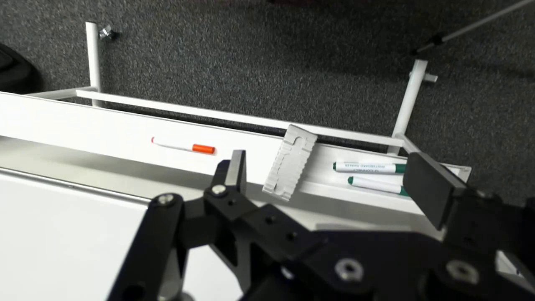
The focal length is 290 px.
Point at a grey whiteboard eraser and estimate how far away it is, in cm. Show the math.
Position in the image: (299, 139)
Opposite edges: (275, 197), (303, 130)
Apparent span = √((303 - 275)² + (197 - 130)²) = 73 px
Physical span ≈ 13.0 cm
Depth = focal length · physical span / apparent span = 290 · 13.0 / 73 = 51.6 cm
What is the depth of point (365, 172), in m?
0.541
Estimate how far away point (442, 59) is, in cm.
104.7
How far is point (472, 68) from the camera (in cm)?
103.9
